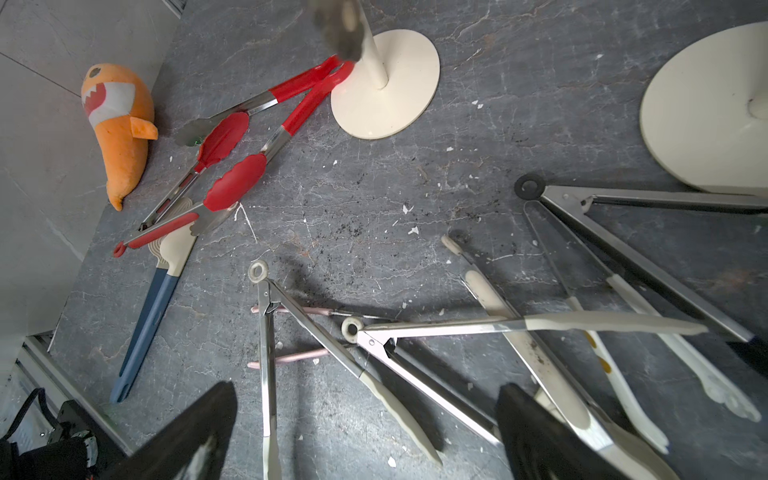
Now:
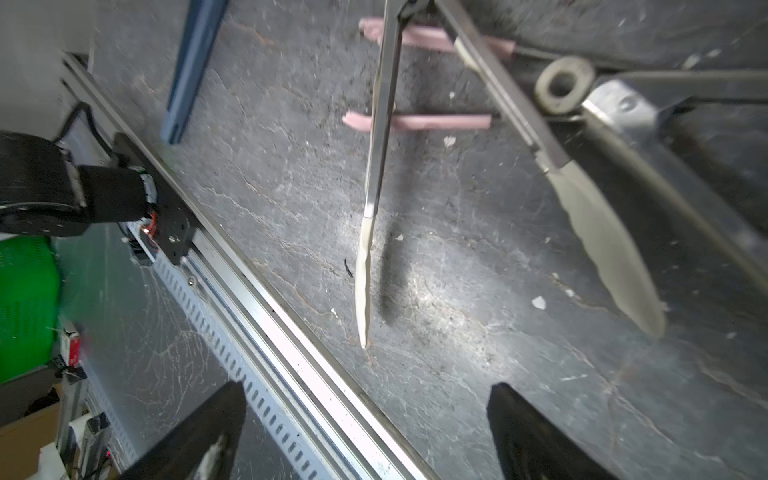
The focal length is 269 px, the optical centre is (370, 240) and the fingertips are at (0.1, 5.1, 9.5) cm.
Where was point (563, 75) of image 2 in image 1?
[351, 325]
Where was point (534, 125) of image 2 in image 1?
[339, 357]
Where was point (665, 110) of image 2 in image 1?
[385, 343]
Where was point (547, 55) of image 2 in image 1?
[344, 314]
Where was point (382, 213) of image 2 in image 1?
[286, 421]
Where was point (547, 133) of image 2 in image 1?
[346, 359]
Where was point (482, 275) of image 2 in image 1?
[355, 451]
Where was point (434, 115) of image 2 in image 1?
[297, 353]
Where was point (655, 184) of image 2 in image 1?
[403, 373]
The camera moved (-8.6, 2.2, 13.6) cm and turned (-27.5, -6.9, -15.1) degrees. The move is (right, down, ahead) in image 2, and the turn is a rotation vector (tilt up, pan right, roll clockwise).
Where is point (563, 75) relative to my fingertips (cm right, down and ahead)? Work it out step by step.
Same point in image 1: (351, 325)
Lens distortion: small
With the camera's turn undone = (351, 325) rotated by (27.5, 6.9, 15.1) degrees = (380, 191)
Parallax in x = 380 - 563 = -183 px
Pixels from centre = 380 - 370 = 10 px
Depth = (focal length · move right - pixels from centre · move ahead) / parallax = (269 · (-8.6) - 10 · 13.6) / (-183) = (-2313.4 - 136) / (-183) = -2449.4 / (-183) = 13.4 cm
Right of the camera ≈ 9.6 cm
Down from the camera ≈ -7.7 cm
From the fingertips = (right, down, depth) - fingertips = (9.6, -7.7, 13.4) - (0.1, 5.1, 9.5) = (9.5, -12.8, 3.9) cm
Between the fingers? no
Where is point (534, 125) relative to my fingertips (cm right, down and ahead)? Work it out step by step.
Same point in image 1: (339, 357)
Lens distortion: small
With the camera's turn undone = (339, 357) rotated by (27.5, 6.9, 15.1) degrees = (362, 215)
Parallax in x = 362 - 534 = -172 px
Pixels from centre = 362 - 370 = -8 px
Depth = (focal length · move right - pixels from centre · move ahead) / parallax = (269 · (-8.6) - (-8) · 13.6) / (-172) = (-2313.4 - (-108.8)) / (-172) = -2204.6 / (-172) = 12.8 cm
Right of the camera ≈ 7.9 cm
Down from the camera ≈ -5.1 cm
From the fingertips = (right, down, depth) - fingertips = (7.9, -5.1, 12.8) - (0.1, 5.1, 9.5) = (7.8, -10.2, 3.3) cm
Between the fingers? no
